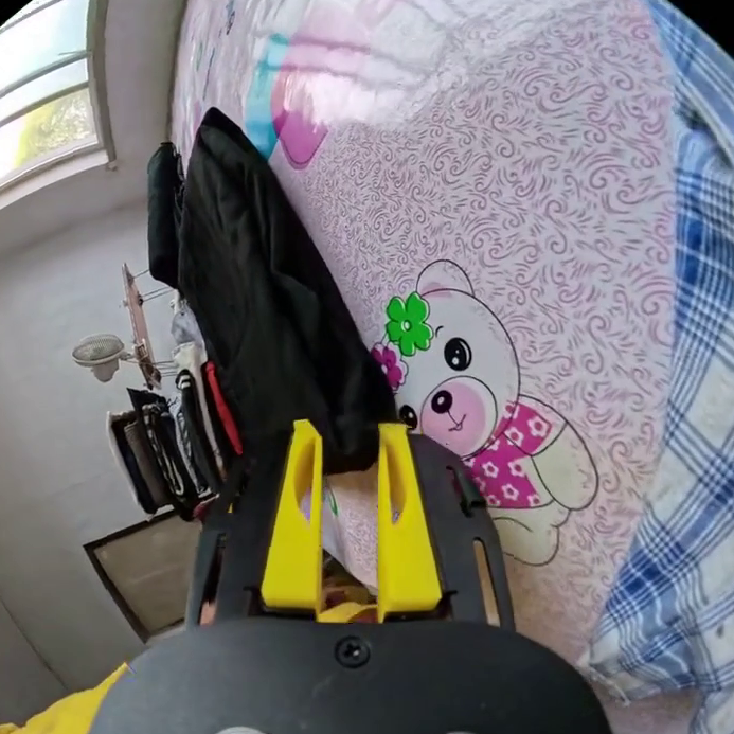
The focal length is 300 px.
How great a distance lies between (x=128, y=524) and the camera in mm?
1464

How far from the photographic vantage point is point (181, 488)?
0.87m

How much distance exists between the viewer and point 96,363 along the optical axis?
2.992ft

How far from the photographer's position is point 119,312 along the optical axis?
1677 mm

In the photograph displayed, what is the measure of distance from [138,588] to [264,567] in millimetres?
2659

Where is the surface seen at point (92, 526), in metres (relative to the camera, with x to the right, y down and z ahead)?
(-1.948, 1.038, 1.304)

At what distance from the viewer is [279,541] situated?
0.06 m

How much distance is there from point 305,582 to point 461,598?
36 millimetres

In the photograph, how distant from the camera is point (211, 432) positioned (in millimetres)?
670

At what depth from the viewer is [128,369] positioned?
1654 millimetres

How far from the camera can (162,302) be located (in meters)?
1.80

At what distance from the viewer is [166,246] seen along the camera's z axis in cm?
88.4

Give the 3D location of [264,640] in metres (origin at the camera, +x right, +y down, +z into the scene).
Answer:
(-0.018, 0.047, 0.035)

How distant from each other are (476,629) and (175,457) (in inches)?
44.17

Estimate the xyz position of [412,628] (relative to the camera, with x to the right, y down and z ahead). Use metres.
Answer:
(0.009, 0.047, 0.040)

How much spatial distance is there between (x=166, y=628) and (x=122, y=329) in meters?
2.40

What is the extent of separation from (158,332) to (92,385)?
61.4 centimetres

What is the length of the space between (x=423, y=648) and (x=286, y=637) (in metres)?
0.03
